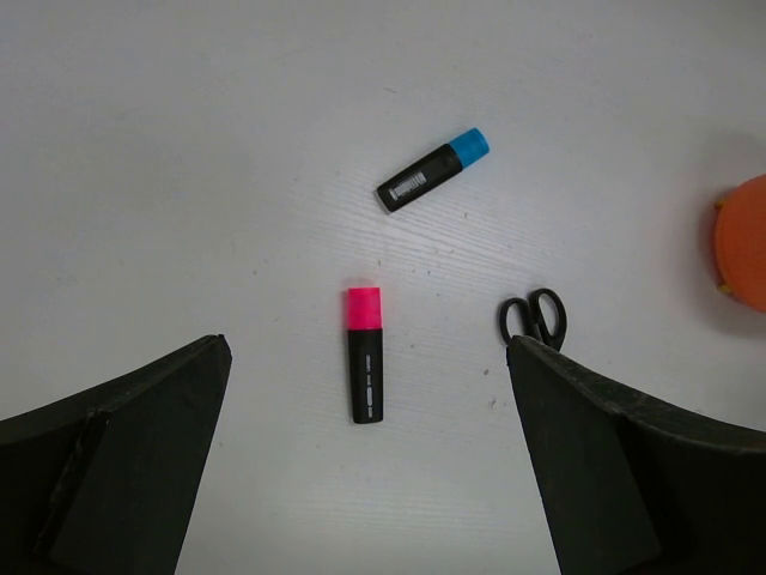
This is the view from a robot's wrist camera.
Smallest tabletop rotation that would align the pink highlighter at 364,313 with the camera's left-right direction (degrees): 89
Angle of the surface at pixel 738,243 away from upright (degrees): 7
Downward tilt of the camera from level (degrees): 73
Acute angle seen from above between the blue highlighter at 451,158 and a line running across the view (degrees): 35
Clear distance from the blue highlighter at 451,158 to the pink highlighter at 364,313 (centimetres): 6.4
